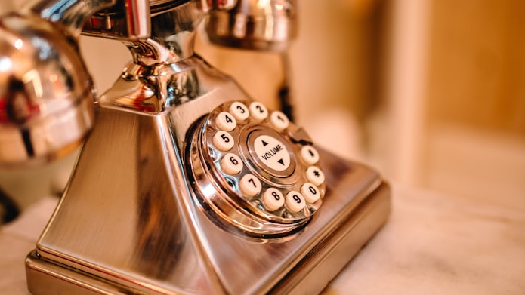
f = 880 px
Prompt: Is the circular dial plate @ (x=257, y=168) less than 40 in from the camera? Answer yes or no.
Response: Yes.

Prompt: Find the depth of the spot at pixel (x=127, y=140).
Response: 19.5 in or so.

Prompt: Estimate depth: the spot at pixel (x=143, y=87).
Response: The spot at pixel (x=143, y=87) sits about 19.8 in away.

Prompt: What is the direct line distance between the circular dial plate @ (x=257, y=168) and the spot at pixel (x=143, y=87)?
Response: About 3.2 in, straight-line.

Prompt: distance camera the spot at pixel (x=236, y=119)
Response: Somewhere near 20.5 in.

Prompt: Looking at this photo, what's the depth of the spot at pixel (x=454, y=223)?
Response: Somewhere near 23.3 in.

